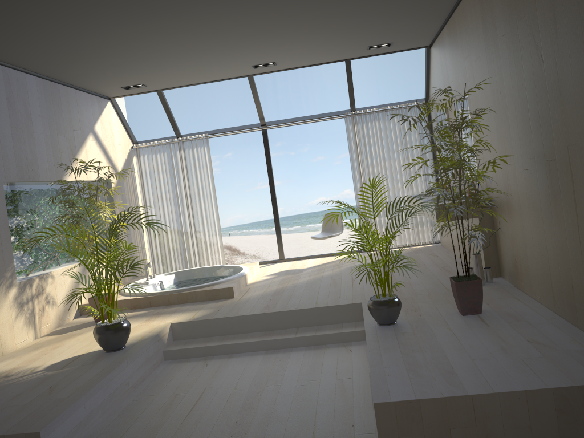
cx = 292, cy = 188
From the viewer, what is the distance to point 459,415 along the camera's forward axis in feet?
8.30

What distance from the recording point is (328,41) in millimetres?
5877

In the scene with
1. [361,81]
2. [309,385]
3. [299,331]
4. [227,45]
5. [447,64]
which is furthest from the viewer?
[361,81]

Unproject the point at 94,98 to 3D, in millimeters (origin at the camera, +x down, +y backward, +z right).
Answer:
(-1214, -6826, -2672)

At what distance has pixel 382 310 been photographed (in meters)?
3.76

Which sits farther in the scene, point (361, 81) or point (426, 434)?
point (361, 81)

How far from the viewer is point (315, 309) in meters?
4.68

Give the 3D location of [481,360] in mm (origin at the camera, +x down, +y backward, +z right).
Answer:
(998, -2938, 1103)

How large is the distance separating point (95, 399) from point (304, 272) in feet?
11.7

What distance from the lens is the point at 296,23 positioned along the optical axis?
505 cm

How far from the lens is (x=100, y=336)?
4.07m

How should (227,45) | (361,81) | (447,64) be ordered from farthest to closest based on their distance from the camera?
(361,81), (447,64), (227,45)

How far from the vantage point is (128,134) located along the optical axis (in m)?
7.76

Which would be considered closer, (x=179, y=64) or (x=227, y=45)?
(x=227, y=45)

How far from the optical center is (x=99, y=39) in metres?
4.74

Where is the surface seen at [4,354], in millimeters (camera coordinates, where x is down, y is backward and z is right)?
(1482, -4515, -2568)

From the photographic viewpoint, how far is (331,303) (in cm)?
477

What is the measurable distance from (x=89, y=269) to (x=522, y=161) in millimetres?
3526

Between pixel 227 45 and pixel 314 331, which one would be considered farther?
pixel 227 45

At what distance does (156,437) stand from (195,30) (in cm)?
352

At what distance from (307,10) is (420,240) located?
399 cm

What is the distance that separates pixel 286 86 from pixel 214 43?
12755 millimetres

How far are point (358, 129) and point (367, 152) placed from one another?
14.3 inches
